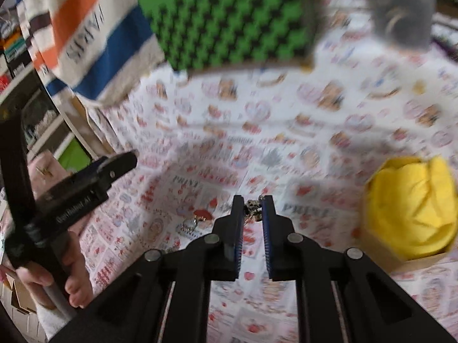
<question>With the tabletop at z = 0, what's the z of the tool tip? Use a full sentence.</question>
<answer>To bring its tips level with the tabletop, the hand must descend 8.9 cm.</answer>
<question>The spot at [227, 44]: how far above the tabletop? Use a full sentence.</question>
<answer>The spot at [227, 44] is 16.1 cm above the tabletop.</answer>
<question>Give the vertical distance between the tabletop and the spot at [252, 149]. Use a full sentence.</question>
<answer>Relative to the tabletop, the height of the spot at [252, 149] is 0.0 cm.</answer>
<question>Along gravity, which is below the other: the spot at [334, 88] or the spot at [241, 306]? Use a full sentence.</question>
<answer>The one that's lower is the spot at [241, 306].</answer>
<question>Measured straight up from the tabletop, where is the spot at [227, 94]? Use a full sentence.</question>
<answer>Measured up from the tabletop, the spot at [227, 94] is at 8.8 cm.</answer>
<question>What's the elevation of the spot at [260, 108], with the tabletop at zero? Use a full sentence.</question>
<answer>The spot at [260, 108] is 6.5 cm above the tabletop.</answer>
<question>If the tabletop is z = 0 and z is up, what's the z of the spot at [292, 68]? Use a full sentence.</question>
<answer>The spot at [292, 68] is 11.8 cm above the tabletop.</answer>
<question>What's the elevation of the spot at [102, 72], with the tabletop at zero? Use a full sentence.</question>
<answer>Relative to the tabletop, the height of the spot at [102, 72] is 19.2 cm.</answer>
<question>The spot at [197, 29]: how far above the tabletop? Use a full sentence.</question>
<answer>Relative to the tabletop, the height of the spot at [197, 29] is 18.7 cm.</answer>
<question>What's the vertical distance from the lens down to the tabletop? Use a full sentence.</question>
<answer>The camera is 20.3 cm above the tabletop.</answer>
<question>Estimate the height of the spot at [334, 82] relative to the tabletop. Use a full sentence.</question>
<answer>The spot at [334, 82] is 10.1 cm above the tabletop.</answer>
